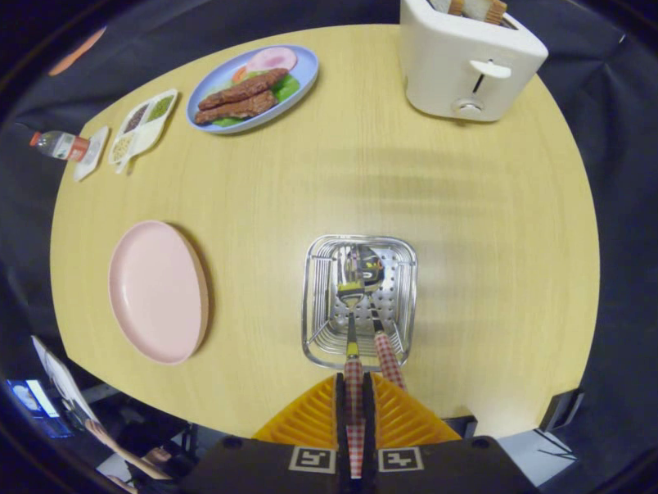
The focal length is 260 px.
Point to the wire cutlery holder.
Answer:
[405,251]

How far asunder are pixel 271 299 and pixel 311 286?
53 mm

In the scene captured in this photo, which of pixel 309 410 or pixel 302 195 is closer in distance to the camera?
pixel 309 410

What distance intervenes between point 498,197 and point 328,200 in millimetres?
197

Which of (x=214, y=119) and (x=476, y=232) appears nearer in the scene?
(x=476, y=232)

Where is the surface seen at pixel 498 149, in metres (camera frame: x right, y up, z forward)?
(0.205, 0.147, 0.260)

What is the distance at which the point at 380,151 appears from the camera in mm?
286

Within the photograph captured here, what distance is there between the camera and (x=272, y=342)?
29.2 cm

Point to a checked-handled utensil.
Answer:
(352, 357)

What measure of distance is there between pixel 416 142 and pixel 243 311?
1.016 feet

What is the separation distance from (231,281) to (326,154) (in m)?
0.207

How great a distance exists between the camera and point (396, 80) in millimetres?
290

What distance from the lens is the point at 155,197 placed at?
33.6 centimetres

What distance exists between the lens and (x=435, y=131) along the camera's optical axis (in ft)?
0.907

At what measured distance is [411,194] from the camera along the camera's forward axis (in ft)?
0.906

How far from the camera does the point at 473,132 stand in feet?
0.877

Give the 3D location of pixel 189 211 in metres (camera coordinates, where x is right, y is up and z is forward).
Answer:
(-0.192, 0.058, 0.322)

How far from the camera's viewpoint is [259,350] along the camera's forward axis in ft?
0.964

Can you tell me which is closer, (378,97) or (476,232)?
(476,232)
